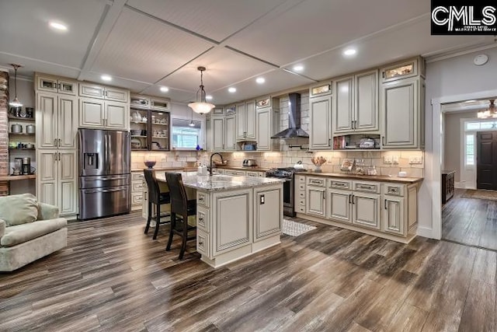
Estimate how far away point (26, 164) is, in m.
4.465
